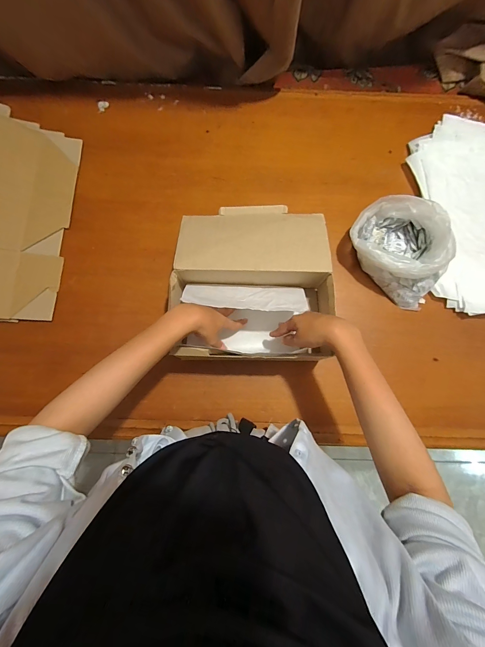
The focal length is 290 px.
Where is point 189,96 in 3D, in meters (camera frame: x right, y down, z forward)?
(-0.123, -0.531, 0.667)

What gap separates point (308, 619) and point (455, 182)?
0.762m

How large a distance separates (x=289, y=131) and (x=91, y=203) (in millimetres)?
463

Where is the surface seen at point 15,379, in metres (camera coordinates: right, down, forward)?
(-0.429, 0.106, 0.543)

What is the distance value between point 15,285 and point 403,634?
0.704 m

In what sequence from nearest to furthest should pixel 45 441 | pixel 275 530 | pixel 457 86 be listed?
pixel 275 530 < pixel 45 441 < pixel 457 86

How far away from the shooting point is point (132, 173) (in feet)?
2.021

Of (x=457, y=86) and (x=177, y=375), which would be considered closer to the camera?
(x=177, y=375)

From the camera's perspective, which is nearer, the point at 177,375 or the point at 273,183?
the point at 177,375

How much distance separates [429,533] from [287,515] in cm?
15.8

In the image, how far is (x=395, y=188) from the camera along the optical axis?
611 millimetres

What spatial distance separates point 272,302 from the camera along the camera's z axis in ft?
1.607

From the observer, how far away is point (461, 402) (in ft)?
1.769

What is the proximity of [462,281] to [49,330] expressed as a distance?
0.819 m

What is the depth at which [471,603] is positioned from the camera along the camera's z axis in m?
0.199

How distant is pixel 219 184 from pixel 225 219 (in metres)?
0.161

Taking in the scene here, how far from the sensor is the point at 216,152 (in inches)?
25.45

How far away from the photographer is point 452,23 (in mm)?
630

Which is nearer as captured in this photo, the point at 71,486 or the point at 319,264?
the point at 71,486

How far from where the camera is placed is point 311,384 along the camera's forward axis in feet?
1.769

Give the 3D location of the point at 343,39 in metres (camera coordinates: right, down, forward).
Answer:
(0.235, -0.661, 0.661)

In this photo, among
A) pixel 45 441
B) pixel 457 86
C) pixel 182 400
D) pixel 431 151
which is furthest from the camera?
pixel 457 86

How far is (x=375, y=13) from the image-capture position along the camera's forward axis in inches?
23.42
